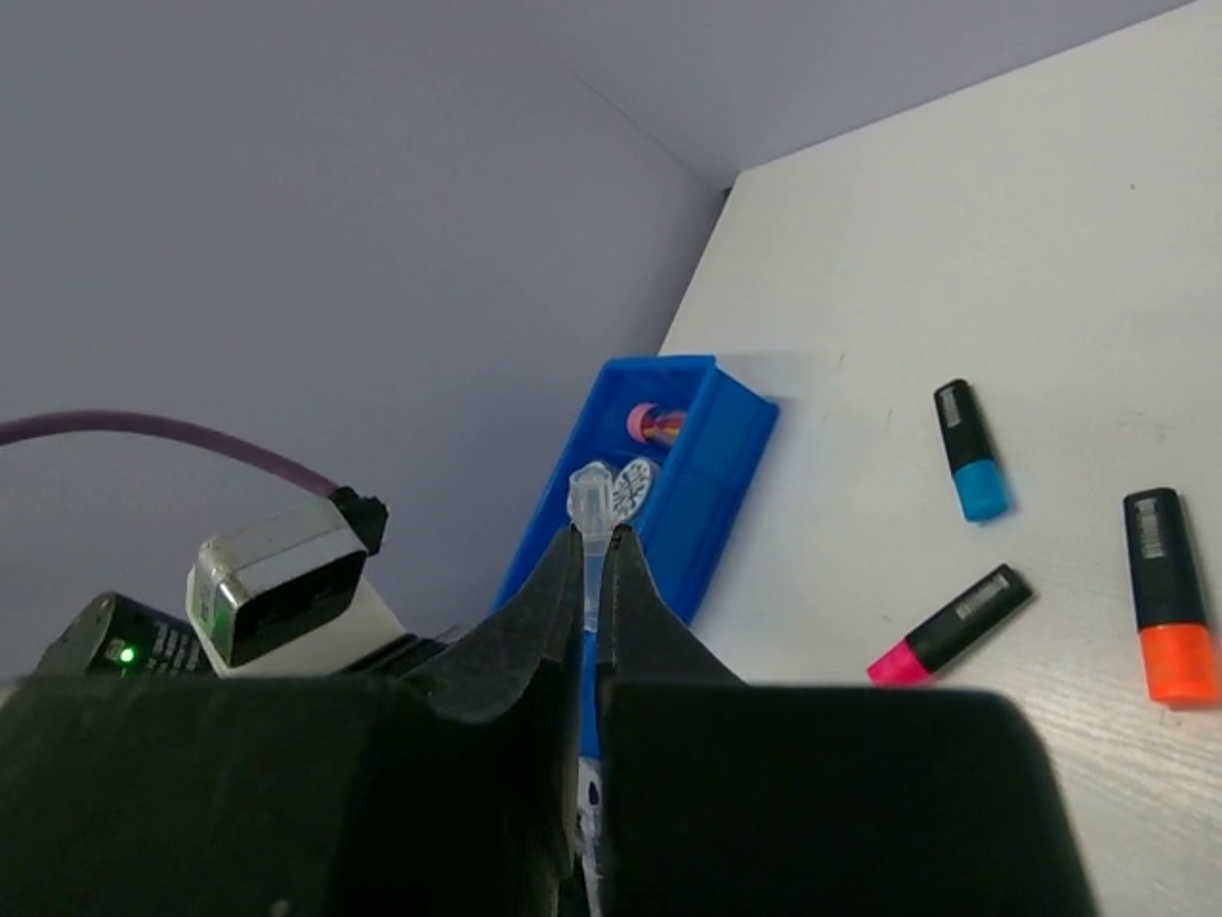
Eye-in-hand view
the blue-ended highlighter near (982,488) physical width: 2.7 cm.
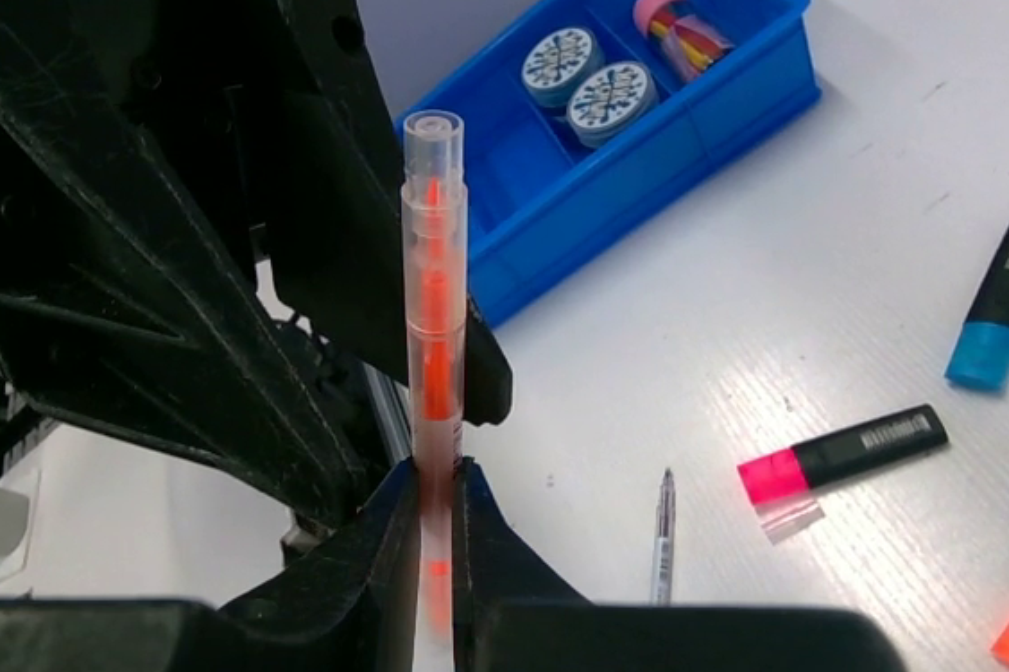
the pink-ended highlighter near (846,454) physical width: 2.4 cm.
